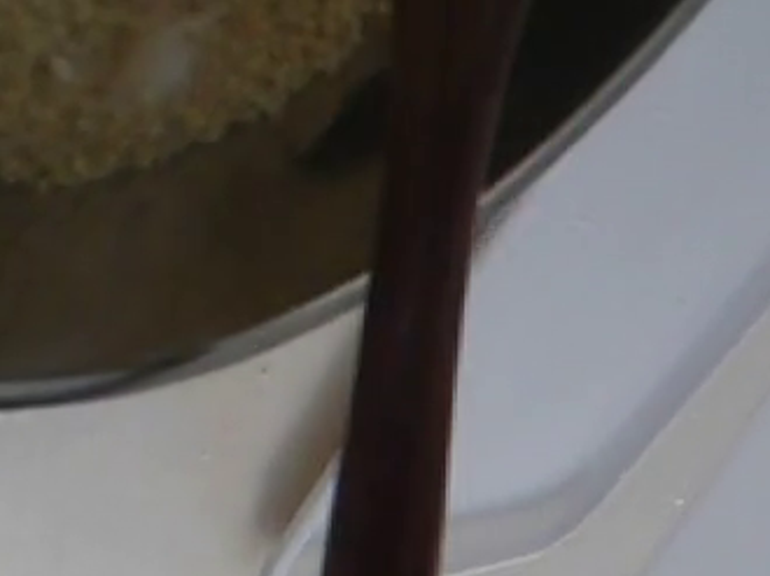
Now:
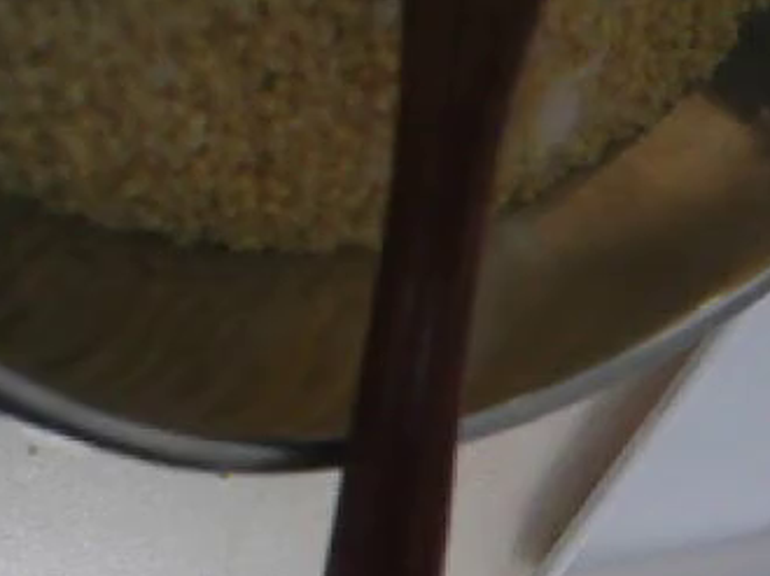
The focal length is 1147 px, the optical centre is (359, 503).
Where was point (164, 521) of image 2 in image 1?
out of view
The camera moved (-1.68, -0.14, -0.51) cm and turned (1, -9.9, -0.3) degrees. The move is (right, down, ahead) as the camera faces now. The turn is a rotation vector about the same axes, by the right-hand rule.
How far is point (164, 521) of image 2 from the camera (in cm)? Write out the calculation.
In image 1: out of view, so can't triangulate
Depth ~ 20.5 cm
